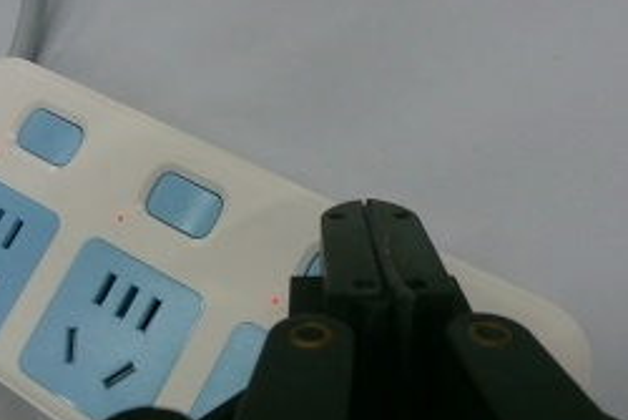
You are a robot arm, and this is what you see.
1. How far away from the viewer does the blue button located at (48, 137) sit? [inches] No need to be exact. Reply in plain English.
Along the camera's viewing axis, the blue button located at (48, 137) is 5 inches out.
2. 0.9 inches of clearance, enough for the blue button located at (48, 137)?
Yes.
